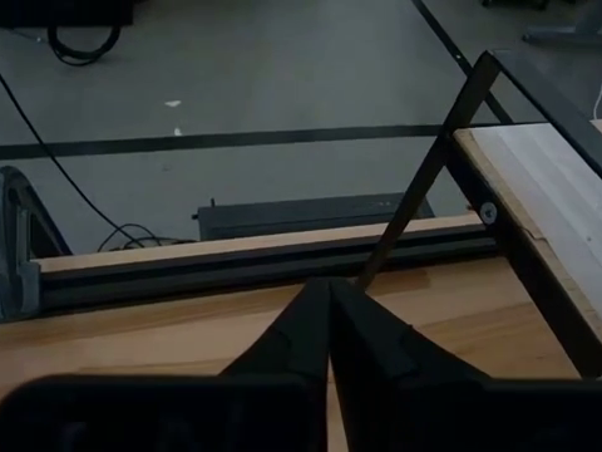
> Of the spot at pixel (440, 77) and the spot at pixel (205, 234), which sits deeper in the scene?
the spot at pixel (440, 77)
> Given the spot at pixel (390, 161) and the spot at pixel (301, 209), return the one closer to the camera.
the spot at pixel (301, 209)
> What distance is the spot at pixel (514, 332) from the camera at? Roughly is fine.
27 cm
> Measure the straight-line distance from the spot at pixel (205, 234) to the spot at pixel (514, 332). Roughly is fine.
47 cm
